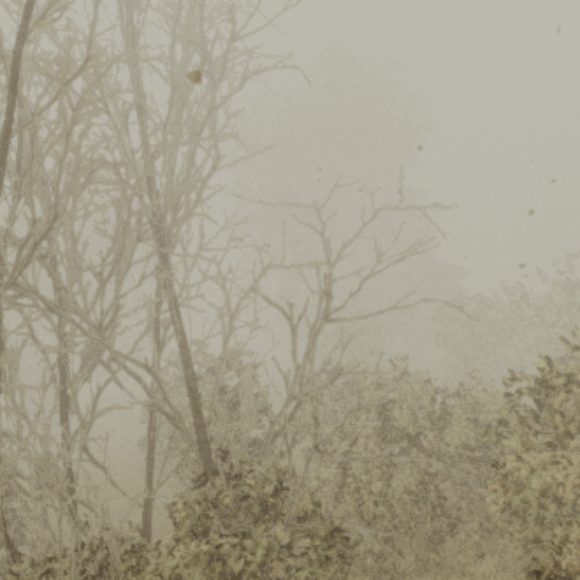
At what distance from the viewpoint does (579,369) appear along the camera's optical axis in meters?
7.47

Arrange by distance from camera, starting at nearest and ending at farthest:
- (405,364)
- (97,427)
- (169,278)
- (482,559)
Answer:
(169,278) → (482,559) → (405,364) → (97,427)

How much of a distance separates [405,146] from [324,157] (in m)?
5.64

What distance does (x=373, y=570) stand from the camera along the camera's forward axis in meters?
8.83

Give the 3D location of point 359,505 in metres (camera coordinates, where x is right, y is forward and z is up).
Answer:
(1.07, 9.16, -3.20)

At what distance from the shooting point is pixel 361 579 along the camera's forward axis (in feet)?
27.9

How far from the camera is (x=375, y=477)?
9.18 metres

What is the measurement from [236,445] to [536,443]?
194 inches

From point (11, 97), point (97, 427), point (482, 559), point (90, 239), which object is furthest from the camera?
point (90, 239)

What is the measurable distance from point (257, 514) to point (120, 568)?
1.80 meters

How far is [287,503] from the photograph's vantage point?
8.29 meters

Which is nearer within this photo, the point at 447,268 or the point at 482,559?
the point at 482,559

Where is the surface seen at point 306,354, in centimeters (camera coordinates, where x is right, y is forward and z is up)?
(24, 800, -82)

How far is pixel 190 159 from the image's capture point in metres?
7.98

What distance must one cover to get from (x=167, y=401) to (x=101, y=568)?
6.39 feet

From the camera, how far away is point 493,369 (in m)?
22.4

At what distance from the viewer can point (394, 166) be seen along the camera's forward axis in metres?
32.4

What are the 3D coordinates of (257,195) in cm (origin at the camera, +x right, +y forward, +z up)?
(-189, 3249, 572)

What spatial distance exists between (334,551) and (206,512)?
1.63 meters

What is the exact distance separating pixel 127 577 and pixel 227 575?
1204 millimetres

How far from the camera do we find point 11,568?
18.8ft

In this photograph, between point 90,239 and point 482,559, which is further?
point 90,239

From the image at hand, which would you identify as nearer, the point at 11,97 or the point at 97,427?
the point at 11,97
